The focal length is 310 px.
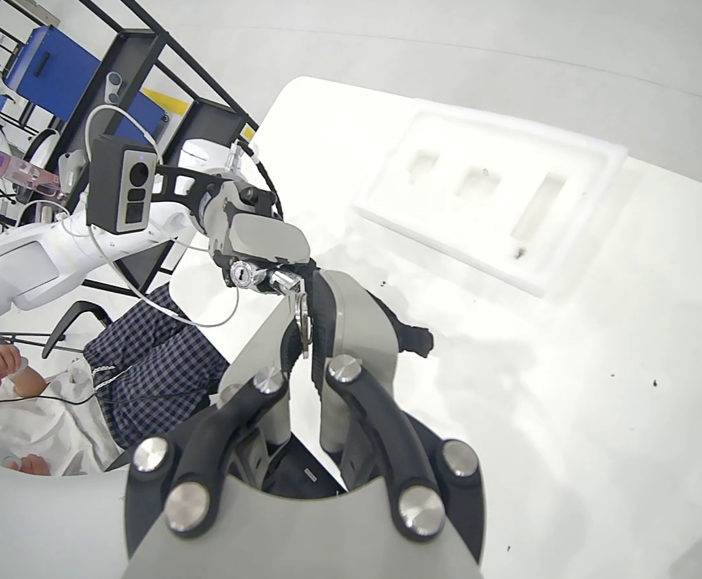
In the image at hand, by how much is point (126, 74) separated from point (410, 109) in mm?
825

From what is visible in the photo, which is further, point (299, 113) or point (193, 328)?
point (193, 328)

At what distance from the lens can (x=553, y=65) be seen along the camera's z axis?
1.126m

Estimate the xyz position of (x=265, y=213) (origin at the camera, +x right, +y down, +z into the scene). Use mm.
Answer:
(-68, -60, 240)

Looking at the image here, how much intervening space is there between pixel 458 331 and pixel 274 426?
1.355ft

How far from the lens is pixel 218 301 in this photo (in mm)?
638

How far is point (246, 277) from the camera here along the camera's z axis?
22.7cm

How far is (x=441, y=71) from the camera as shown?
1304mm

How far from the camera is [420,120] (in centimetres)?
51.9

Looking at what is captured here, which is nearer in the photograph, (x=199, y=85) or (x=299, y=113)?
(x=299, y=113)

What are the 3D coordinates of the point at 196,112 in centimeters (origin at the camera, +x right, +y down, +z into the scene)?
(-61.6, -70.4, 116.6)

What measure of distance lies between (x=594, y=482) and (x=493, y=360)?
0.574 feet

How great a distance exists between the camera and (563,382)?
39.8 cm

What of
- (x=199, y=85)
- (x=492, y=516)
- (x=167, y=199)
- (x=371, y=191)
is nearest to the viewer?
(x=167, y=199)

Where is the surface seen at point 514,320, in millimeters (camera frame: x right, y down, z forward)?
(217, 43, 434)

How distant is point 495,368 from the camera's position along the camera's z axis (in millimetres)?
429

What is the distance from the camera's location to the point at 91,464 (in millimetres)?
657

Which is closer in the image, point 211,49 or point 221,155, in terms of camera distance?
point 221,155

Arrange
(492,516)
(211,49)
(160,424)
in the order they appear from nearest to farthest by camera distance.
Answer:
1. (492,516)
2. (160,424)
3. (211,49)

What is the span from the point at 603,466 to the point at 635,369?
0.389 ft

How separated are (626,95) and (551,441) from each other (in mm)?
1208

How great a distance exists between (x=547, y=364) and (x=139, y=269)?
1.267m

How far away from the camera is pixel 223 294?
63.7cm
